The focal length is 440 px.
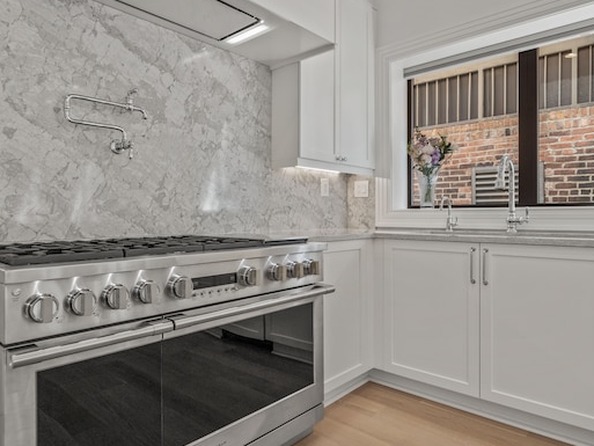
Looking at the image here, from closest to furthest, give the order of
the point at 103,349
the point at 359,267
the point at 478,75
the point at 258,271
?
the point at 103,349, the point at 258,271, the point at 359,267, the point at 478,75

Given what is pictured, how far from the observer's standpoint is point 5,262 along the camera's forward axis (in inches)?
45.9

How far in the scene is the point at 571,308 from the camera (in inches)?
77.1

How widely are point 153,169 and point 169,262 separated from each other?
80 cm

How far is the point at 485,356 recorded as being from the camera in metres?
2.22

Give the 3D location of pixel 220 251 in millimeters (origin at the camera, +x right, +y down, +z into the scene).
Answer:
(-275, 105, 1596)

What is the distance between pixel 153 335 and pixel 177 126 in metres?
1.16

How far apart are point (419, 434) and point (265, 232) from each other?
4.40 feet

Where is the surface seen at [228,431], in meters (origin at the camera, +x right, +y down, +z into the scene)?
(-0.25, 0.77, 1.64)

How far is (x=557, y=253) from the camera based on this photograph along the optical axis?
6.54ft

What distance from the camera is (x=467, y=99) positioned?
314 centimetres

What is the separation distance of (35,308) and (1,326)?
8 centimetres

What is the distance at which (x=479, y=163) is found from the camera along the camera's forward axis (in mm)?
3072

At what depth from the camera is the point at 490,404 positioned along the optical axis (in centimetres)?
227

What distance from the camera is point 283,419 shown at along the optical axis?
1871mm

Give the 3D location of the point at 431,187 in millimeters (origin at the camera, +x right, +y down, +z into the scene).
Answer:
(926, -246, 3024)

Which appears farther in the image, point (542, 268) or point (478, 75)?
point (478, 75)

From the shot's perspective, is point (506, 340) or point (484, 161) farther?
point (484, 161)

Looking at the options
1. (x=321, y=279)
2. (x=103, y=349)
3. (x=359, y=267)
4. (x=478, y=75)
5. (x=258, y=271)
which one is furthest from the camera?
(x=478, y=75)

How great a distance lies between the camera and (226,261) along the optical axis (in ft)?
5.33

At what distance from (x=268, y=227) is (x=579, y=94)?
2.05m

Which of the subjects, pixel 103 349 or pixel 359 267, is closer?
pixel 103 349

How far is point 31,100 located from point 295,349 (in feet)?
4.79
